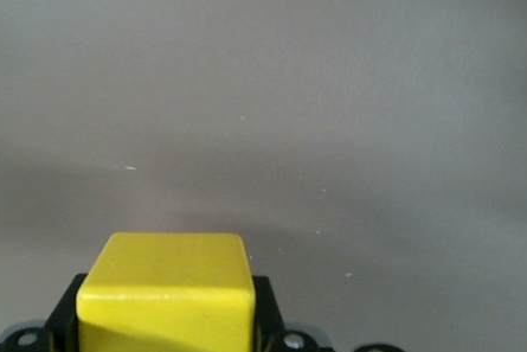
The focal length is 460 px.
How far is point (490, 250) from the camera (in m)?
0.280
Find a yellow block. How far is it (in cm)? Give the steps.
Pixel: (164, 299)
Edge pixels: (79, 324), (251, 324)
Apparent span = 251 - 79 = 172 px
Physical span ≈ 4.7 cm
Distance = focal length · physical span / apparent span = 460 · 4.7 / 172 = 12.6 cm
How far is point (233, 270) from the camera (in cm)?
13.9
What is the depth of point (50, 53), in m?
0.252
